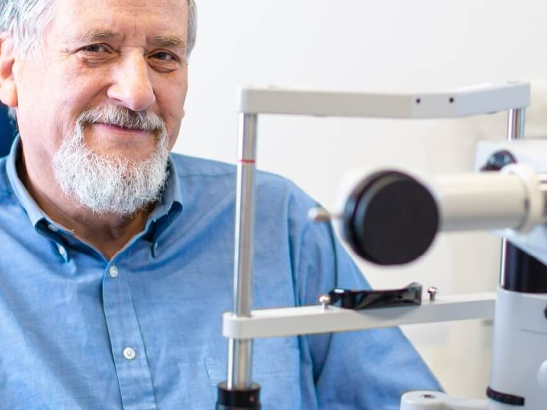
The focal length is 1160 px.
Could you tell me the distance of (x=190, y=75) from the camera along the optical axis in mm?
1979

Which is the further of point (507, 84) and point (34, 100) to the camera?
point (34, 100)

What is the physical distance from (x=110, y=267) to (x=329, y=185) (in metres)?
0.76

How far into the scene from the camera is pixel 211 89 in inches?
78.4

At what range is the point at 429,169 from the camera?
2098mm

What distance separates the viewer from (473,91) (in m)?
0.94

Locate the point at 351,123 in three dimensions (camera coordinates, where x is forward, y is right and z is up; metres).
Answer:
(2.10, 0.14, 0.15)

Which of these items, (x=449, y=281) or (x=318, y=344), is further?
(x=449, y=281)

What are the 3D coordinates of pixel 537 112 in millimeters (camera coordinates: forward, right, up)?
(2076, 476, 168)

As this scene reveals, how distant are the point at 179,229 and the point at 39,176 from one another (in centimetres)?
18

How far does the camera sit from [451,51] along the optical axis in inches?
85.3

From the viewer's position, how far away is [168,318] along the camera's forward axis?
1.42 meters

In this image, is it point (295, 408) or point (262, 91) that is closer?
point (262, 91)

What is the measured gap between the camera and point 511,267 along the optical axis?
35.6 inches

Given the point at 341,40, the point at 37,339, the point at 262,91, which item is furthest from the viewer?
the point at 341,40

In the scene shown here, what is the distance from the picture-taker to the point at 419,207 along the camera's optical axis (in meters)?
0.73

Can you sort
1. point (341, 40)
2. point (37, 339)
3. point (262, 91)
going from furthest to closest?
point (341, 40)
point (37, 339)
point (262, 91)

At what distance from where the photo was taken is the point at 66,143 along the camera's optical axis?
4.70 ft

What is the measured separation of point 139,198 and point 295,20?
0.71 metres

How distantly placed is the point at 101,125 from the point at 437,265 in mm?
883

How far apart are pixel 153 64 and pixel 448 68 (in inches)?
33.3

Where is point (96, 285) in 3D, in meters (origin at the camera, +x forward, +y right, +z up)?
(1.40, -0.21, -0.10)

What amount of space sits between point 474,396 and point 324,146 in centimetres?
53
